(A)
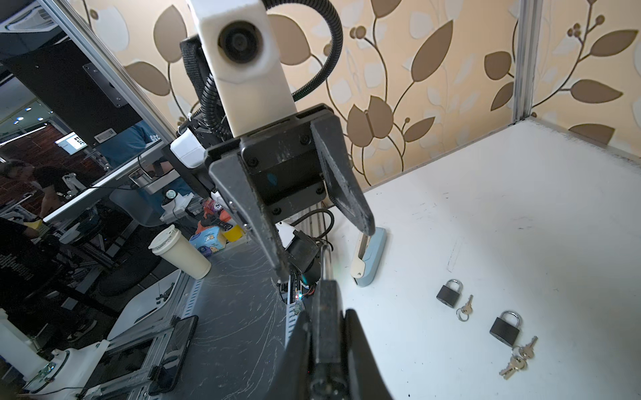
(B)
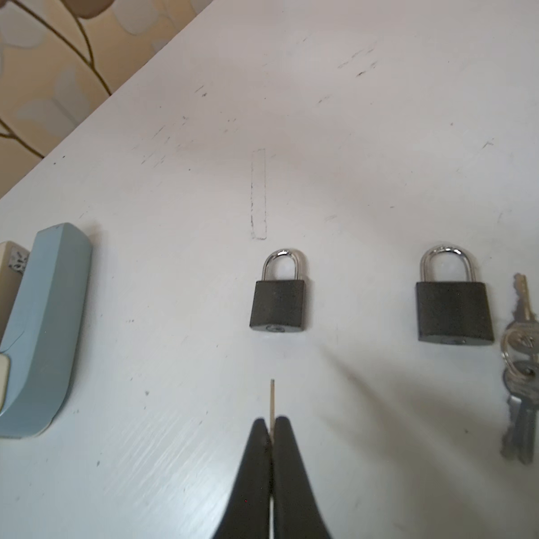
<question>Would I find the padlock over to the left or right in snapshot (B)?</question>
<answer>Right.</answer>
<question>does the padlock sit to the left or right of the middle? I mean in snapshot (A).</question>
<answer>Right.</answer>
